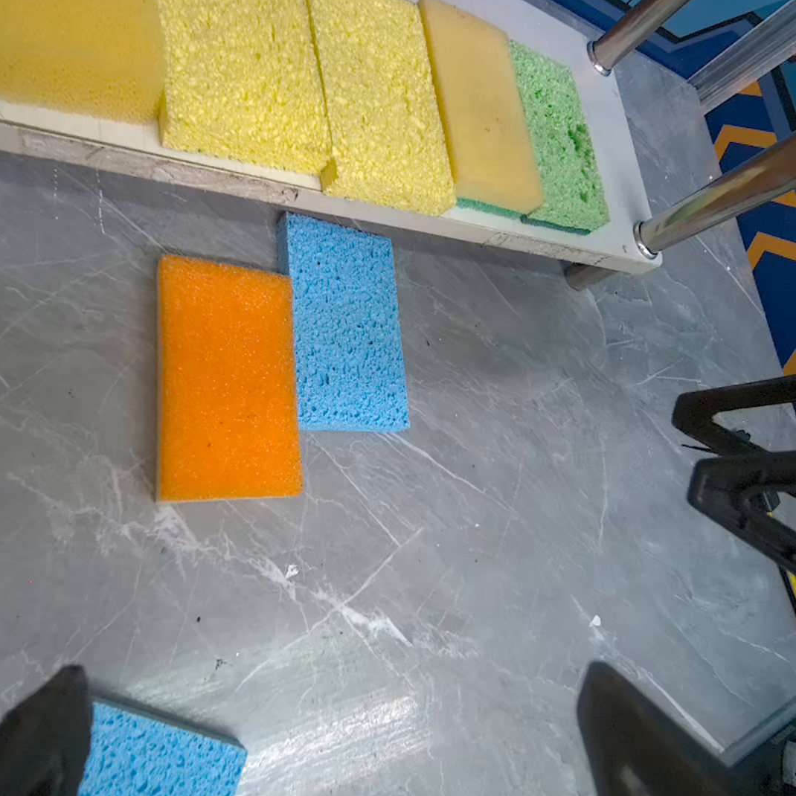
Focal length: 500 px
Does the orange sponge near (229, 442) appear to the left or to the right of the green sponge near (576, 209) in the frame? left
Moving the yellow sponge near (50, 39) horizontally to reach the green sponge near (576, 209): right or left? right
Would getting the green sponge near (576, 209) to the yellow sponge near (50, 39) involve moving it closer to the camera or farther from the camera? closer
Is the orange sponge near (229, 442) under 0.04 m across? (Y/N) N
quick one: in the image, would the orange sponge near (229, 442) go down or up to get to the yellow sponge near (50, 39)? up
